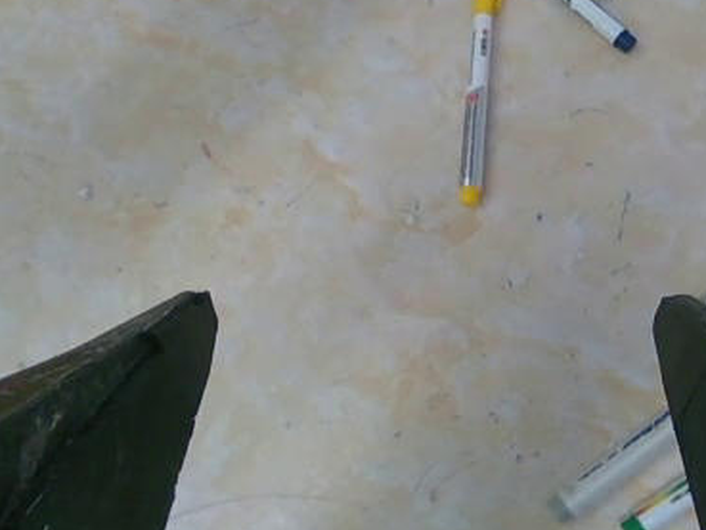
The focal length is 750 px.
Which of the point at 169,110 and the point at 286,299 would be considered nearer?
the point at 286,299

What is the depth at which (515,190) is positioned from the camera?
0.35 m

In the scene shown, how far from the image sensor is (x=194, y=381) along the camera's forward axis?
14.8 centimetres

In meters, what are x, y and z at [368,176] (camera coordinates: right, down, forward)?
(0.008, -0.044, 0.372)

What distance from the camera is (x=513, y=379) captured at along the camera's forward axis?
0.33 metres

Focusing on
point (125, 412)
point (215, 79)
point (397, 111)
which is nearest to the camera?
point (125, 412)

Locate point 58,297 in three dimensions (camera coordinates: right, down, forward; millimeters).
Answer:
(-145, 15, 397)

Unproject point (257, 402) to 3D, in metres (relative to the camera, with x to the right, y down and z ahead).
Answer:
(-0.043, 0.063, 0.360)

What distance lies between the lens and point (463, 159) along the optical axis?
353mm

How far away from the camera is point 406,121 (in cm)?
37.3

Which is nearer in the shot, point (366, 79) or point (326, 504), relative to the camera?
point (326, 504)

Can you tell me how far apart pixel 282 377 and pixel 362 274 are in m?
0.06

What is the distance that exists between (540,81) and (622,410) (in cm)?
16.3

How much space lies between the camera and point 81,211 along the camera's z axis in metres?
0.41

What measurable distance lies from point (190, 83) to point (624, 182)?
0.762 ft

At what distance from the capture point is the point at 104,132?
16.28 inches

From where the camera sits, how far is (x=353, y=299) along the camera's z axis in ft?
1.18

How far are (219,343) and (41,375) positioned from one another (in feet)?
0.87

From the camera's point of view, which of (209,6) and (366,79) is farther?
(209,6)

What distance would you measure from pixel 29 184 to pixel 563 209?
0.28m

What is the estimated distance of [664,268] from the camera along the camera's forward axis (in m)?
0.33

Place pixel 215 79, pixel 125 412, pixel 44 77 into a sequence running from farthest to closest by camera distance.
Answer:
pixel 44 77 > pixel 215 79 > pixel 125 412

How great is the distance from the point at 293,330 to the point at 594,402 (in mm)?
142
